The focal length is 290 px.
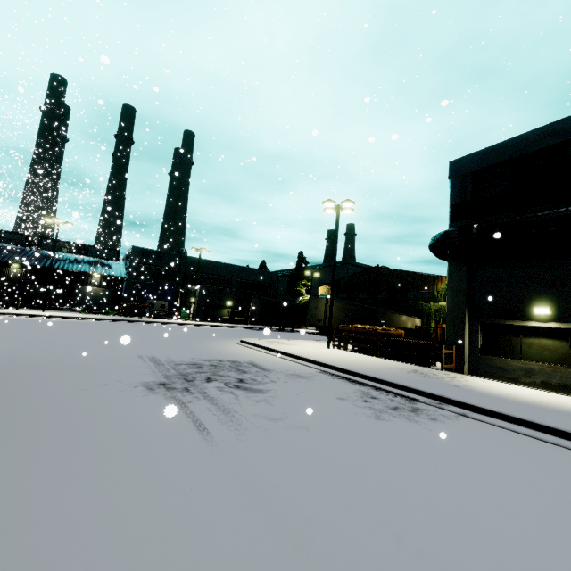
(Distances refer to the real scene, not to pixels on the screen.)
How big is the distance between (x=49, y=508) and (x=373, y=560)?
10.6ft

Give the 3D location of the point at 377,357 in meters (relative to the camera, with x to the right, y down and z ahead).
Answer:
(5.25, 4.08, 16.22)

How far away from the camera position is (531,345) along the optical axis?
11.9m

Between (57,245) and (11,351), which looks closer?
(11,351)

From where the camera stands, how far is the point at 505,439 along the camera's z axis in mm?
6012

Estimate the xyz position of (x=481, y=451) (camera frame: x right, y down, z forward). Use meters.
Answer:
(3.61, 3.07, 5.26)

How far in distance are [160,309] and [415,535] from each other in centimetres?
4546

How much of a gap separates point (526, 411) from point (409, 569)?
704cm

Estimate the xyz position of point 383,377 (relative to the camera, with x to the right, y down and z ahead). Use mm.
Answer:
(3457, 3267, 10102)

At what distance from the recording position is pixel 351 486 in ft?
12.4

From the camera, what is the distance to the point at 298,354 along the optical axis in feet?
46.8

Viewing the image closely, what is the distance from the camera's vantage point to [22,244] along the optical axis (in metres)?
42.8

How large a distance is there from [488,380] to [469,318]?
3.11m

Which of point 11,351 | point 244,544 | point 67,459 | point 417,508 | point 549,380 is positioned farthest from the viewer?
point 549,380

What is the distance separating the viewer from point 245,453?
4.41 metres

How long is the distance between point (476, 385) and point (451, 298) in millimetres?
5254

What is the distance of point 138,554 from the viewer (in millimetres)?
2477

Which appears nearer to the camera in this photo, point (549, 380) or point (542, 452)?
point (542, 452)

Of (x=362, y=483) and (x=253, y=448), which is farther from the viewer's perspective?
(x=253, y=448)

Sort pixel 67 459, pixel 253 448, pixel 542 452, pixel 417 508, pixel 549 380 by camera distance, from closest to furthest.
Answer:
pixel 417 508, pixel 67 459, pixel 253 448, pixel 542 452, pixel 549 380

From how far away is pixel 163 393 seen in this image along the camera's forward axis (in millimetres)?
7086

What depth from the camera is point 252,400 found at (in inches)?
282

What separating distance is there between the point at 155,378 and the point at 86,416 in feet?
10.3
